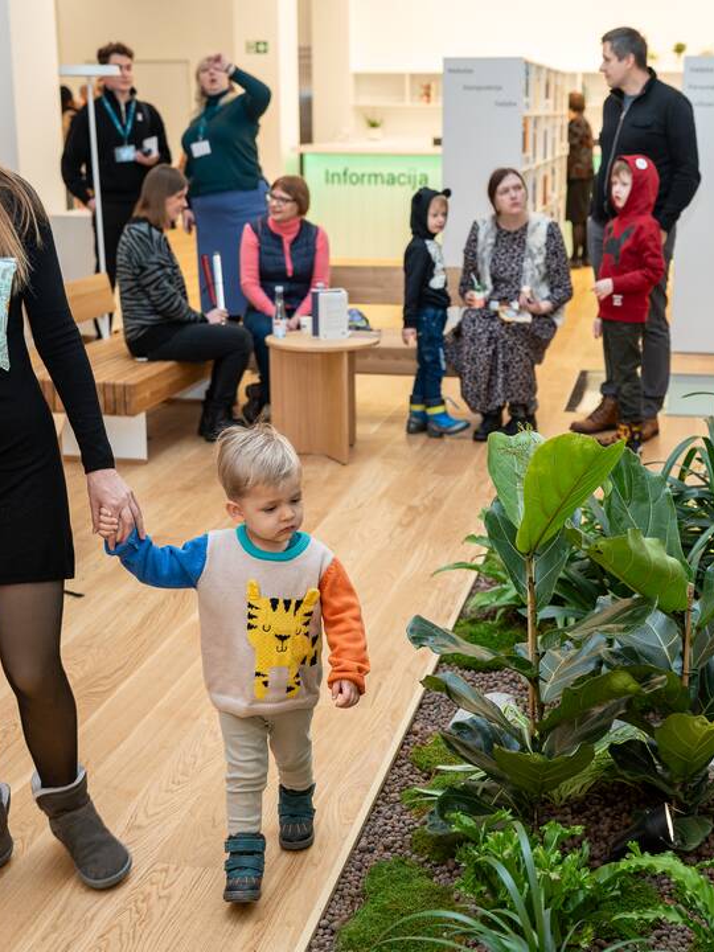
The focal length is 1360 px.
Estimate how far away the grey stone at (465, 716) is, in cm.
308.4
